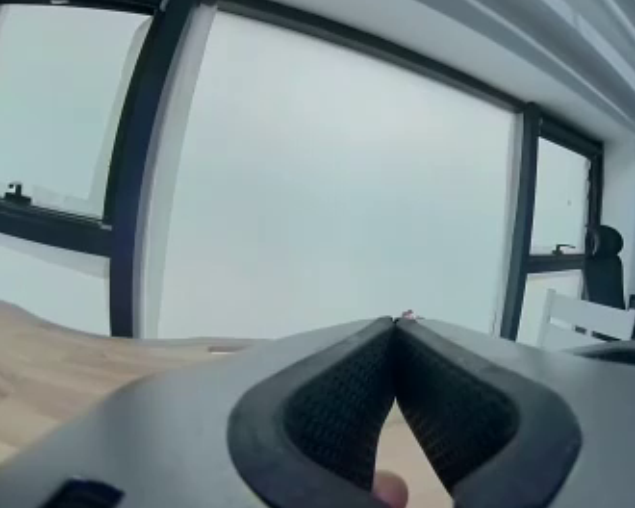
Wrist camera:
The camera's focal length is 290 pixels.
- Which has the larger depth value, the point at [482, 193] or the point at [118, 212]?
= point at [482, 193]
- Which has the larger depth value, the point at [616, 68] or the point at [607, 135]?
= point at [607, 135]
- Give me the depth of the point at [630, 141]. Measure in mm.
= 1107
